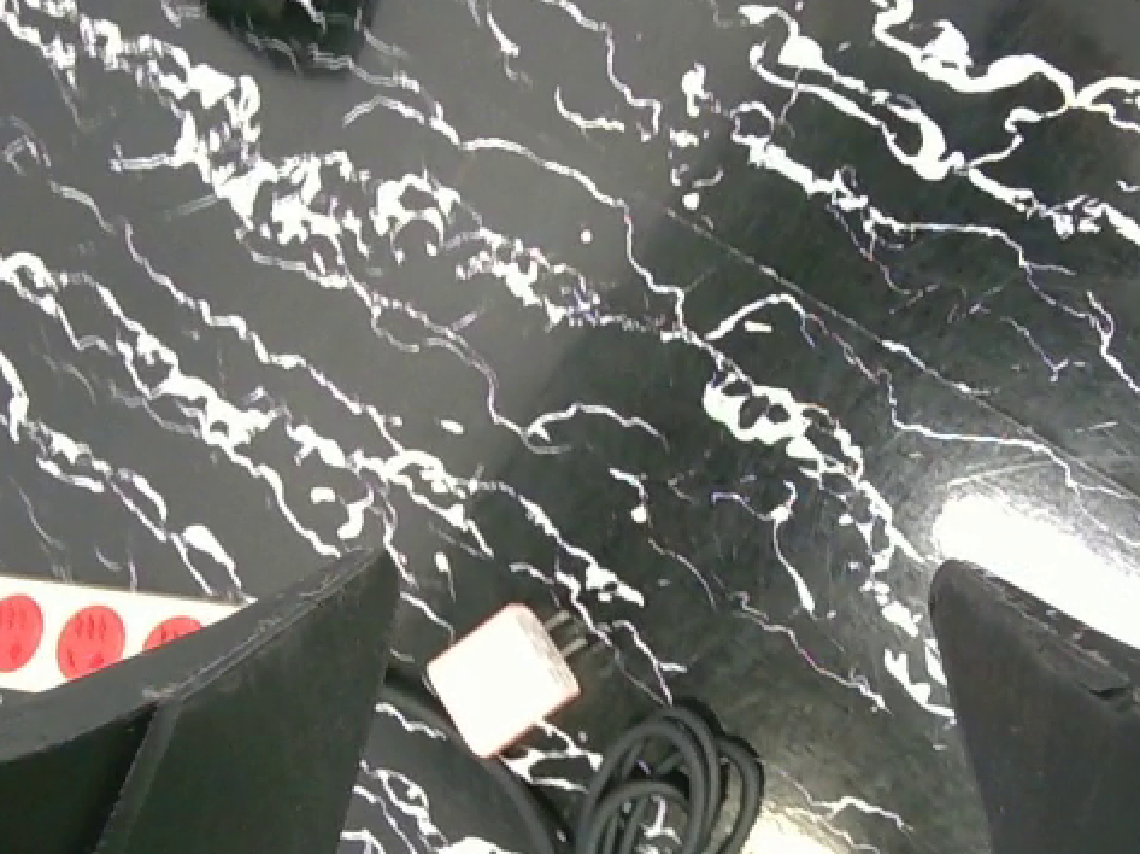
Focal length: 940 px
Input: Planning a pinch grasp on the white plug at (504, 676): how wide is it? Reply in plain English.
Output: Probably around 4.7 cm.
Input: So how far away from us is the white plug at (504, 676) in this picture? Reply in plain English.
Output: 36.1 cm from the camera.
